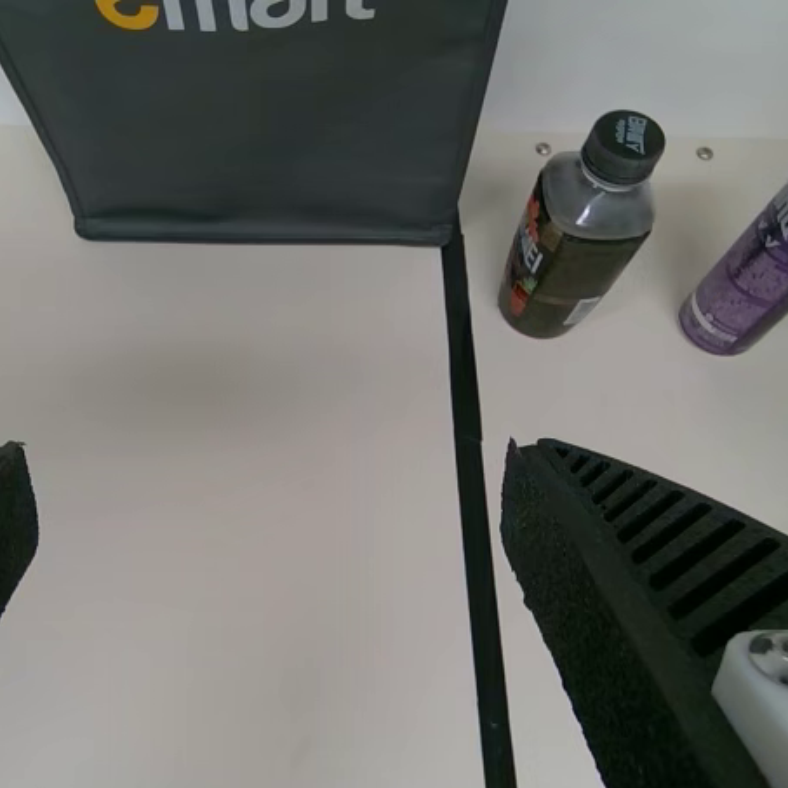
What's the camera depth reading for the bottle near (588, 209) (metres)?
0.396 m.
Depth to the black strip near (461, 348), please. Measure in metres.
0.507 m.
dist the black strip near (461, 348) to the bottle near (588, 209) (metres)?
0.141 m.
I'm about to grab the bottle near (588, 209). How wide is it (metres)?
0.073 m.
